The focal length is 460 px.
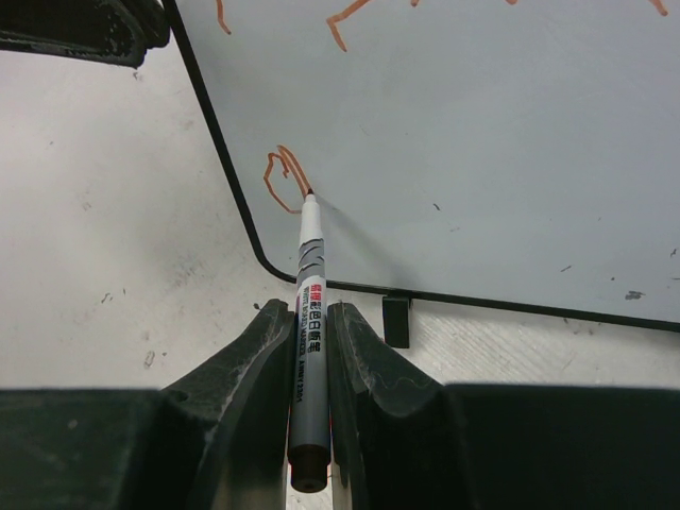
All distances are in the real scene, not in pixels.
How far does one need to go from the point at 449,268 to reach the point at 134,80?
327 millimetres

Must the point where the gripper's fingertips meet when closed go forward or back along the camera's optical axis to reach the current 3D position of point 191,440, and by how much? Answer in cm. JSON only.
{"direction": "back", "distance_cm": 11.0}

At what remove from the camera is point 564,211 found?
0.583ft

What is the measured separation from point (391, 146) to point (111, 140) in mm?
293

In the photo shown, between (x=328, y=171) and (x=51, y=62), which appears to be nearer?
(x=328, y=171)

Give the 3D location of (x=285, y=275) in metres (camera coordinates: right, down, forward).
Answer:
(-0.031, 0.012, 0.263)

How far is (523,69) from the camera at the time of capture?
0.14 meters

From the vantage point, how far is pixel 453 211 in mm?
191

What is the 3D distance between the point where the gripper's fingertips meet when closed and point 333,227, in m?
0.07

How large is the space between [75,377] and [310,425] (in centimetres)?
27.9

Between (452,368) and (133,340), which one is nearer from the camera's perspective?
(452,368)

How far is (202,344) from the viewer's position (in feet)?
0.96

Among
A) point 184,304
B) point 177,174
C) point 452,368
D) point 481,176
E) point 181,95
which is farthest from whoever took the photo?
point 181,95

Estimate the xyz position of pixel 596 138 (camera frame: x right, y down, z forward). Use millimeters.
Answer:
(84, -38, 153)

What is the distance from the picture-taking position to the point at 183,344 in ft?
0.97

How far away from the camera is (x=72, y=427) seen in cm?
2.9

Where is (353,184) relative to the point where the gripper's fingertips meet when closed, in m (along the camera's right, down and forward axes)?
(0.015, -0.048, 0.046)

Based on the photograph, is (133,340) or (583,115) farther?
(133,340)

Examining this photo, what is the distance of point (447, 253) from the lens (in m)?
0.21

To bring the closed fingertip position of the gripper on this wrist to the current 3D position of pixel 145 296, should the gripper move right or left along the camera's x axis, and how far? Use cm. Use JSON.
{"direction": "left", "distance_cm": 12.6}

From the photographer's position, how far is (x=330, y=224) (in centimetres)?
21.8

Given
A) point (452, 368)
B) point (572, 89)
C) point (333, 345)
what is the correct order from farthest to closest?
point (452, 368) → point (572, 89) → point (333, 345)

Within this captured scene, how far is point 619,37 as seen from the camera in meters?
0.13

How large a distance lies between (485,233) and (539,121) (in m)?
0.06

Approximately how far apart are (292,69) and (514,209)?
100mm

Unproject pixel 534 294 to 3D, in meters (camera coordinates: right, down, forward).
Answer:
(0.089, 0.018, 0.214)

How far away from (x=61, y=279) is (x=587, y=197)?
1.149 ft
